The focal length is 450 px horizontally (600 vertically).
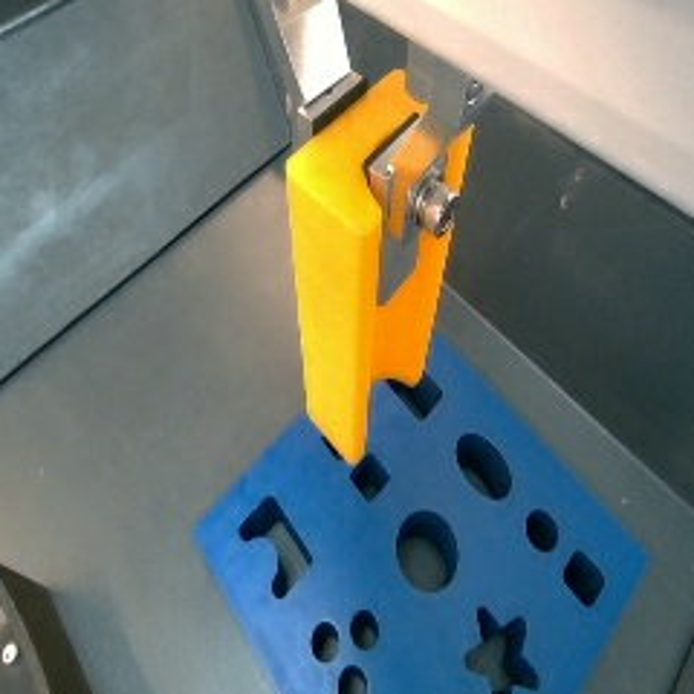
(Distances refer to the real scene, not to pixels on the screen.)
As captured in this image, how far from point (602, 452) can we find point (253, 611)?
1.012ft

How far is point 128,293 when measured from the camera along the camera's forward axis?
0.477m

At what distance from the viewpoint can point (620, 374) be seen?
37.6 centimetres

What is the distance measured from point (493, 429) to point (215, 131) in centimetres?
38.9

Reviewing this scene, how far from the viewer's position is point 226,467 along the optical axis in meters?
0.395

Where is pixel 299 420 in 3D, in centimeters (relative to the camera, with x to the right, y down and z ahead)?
(-3.8, 4.4, 35.9)

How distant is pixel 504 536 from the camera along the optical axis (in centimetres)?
32.0

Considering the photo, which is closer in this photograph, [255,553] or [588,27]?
[588,27]

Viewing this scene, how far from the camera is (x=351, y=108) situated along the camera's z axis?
0.130 metres

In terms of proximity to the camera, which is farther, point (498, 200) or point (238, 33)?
point (238, 33)

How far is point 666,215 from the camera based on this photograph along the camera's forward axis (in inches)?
12.02

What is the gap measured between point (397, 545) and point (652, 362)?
223mm

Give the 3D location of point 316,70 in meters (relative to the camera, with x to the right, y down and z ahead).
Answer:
(-0.008, -0.057, 0.122)

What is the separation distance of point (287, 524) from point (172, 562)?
0.102m

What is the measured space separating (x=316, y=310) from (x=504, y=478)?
25.8 centimetres

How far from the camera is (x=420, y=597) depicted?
0.996 ft

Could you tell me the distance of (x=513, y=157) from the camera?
37.1 cm

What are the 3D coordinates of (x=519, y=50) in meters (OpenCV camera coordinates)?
(0.026, -0.033, 0.067)

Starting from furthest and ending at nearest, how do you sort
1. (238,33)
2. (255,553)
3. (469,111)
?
(238,33), (255,553), (469,111)

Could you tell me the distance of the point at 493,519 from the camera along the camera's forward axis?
1.064 feet

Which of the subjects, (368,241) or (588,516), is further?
(588,516)

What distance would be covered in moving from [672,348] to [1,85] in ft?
1.880

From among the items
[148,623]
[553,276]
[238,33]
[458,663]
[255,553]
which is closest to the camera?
[458,663]
